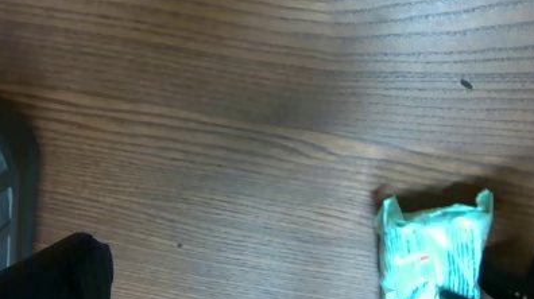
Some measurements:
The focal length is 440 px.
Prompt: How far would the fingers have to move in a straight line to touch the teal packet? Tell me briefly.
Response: About 193mm straight-line.

